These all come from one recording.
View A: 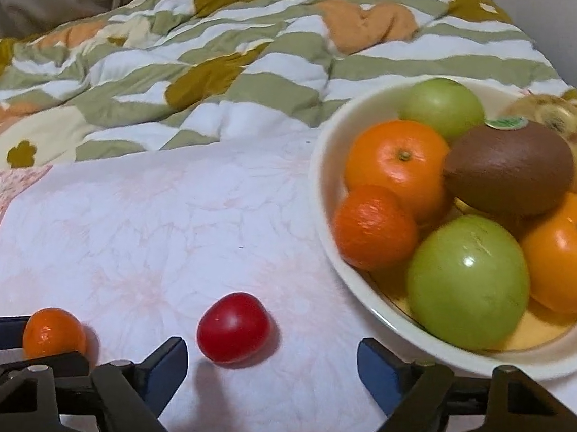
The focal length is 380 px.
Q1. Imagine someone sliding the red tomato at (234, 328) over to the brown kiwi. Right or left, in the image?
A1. right

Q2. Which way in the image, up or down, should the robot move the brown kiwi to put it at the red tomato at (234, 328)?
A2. down

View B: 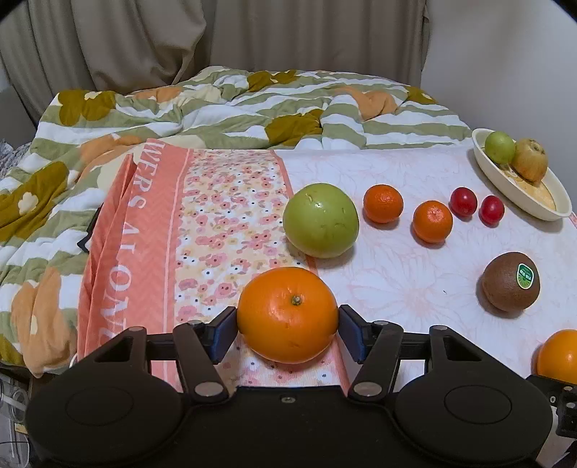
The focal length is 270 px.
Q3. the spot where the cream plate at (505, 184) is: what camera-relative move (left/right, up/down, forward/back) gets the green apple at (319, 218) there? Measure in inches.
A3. 9.7 inches to the right, 2.4 inches up, 2.6 inches forward

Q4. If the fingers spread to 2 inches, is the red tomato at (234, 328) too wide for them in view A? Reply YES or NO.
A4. NO

